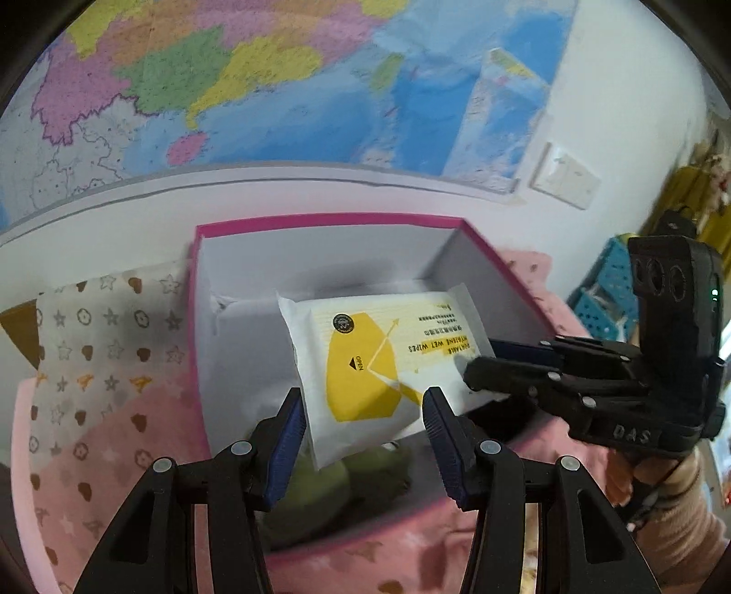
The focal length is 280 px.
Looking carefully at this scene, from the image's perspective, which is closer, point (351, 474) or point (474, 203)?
point (351, 474)

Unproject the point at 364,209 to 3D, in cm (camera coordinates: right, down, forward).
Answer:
(-0.3, -12.5, 29.9)

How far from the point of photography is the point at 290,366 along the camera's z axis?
0.256 m

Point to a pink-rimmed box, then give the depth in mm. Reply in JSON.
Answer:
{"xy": [329, 220], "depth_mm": 248}

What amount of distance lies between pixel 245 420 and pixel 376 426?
0.472 feet

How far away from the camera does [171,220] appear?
213mm

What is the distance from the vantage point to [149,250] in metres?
0.220

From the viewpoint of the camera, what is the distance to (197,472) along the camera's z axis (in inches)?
2.59

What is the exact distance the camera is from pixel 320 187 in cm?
25.9

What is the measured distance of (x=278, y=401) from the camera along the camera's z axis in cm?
23.2

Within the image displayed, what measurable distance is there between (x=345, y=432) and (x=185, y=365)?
0.203 meters

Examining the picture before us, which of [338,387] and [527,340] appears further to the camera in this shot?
[527,340]

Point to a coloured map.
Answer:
(228,68)

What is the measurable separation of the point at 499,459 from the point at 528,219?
0.473 meters

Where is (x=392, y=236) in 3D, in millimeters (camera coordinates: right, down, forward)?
(28, -90, 295)

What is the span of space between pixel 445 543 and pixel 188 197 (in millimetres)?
384

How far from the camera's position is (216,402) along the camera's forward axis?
0.693 feet

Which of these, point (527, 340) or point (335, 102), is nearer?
point (335, 102)

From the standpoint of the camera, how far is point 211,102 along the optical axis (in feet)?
0.491
